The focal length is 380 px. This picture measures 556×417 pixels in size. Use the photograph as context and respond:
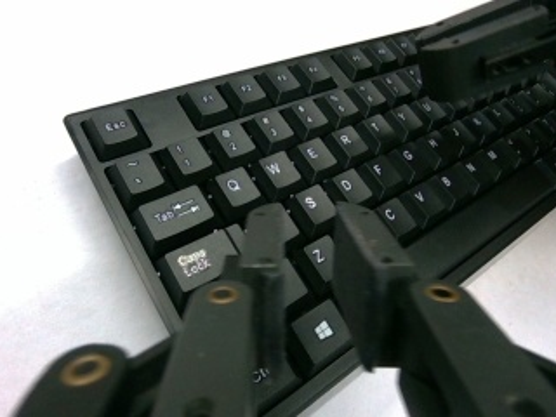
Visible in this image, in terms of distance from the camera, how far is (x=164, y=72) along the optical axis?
18.5 centimetres

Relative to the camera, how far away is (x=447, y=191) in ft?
0.542

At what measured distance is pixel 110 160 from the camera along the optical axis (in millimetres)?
135

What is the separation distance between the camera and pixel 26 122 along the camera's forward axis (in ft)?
0.500

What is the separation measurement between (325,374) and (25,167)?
0.133 meters

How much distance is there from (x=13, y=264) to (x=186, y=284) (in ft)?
0.201

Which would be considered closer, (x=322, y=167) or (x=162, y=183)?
(x=162, y=183)

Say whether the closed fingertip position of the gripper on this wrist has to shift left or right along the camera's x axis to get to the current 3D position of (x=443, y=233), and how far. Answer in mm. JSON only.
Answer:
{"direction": "right", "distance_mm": 59}

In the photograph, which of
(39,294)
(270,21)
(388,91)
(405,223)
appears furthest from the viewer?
(270,21)

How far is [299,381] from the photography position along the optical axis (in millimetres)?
114

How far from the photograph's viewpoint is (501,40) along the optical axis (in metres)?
0.134

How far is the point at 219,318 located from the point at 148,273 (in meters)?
0.064

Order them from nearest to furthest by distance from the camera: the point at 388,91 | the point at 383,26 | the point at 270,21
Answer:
1. the point at 388,91
2. the point at 270,21
3. the point at 383,26

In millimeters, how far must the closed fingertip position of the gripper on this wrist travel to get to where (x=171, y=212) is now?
48

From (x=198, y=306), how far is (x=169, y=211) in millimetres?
67

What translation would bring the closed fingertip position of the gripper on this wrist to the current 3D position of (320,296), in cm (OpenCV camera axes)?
(0.5, 2.3, 1.8)

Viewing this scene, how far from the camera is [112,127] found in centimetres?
13.5

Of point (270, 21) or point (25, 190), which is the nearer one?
point (25, 190)

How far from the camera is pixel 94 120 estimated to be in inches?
5.31

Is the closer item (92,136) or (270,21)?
(92,136)

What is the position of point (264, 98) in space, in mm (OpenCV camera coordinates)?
(-6, -47, 162)

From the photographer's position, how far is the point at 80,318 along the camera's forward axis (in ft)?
0.402

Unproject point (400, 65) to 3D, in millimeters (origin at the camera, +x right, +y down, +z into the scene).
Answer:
(67, -78, 206)

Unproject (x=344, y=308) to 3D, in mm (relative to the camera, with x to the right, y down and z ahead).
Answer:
(16, 25, 93)

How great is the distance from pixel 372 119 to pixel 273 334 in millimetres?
125

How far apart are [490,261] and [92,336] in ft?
0.555

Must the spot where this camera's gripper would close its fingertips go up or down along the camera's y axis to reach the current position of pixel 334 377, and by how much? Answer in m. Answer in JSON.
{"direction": "down", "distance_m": 0.046}
